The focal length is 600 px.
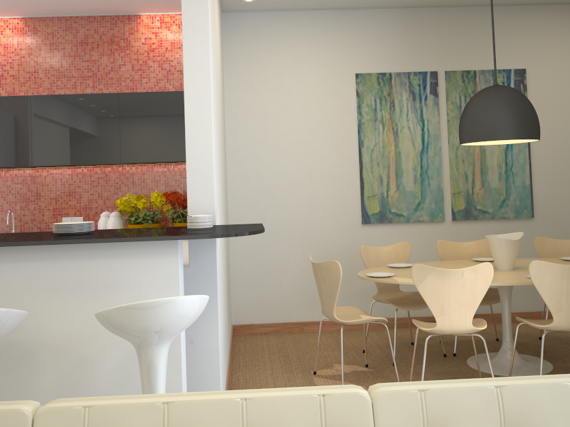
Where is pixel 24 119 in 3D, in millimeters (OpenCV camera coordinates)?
(-2394, -863, 5420)

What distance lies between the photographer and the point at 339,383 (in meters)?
4.46

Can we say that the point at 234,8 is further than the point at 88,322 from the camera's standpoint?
Yes

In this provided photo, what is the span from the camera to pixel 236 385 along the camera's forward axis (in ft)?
14.7

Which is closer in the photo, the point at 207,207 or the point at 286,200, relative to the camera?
the point at 207,207

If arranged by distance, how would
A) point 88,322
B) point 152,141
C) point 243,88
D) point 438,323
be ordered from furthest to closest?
point 243,88
point 152,141
point 438,323
point 88,322

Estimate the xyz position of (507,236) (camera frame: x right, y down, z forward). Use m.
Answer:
(1.76, 0.17, 4.84)

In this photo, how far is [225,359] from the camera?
4.22 metres

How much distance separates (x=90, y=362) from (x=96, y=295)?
1.01 ft

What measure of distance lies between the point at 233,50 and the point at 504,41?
274 centimetres

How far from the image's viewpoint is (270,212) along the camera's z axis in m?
5.96

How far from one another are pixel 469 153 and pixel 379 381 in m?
2.66

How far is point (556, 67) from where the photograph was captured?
6091 mm

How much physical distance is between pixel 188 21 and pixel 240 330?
3415mm

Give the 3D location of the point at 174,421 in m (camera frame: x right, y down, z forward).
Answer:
(-0.25, 0.48, 1.42)

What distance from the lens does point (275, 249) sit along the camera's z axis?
19.6ft

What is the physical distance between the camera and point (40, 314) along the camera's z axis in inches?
110

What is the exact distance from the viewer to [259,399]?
4.74 feet

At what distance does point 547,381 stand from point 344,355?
3.77 metres

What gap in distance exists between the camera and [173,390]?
9.33ft

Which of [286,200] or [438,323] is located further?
[286,200]

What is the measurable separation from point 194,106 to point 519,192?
12.9ft

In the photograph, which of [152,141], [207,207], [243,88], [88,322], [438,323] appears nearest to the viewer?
[88,322]
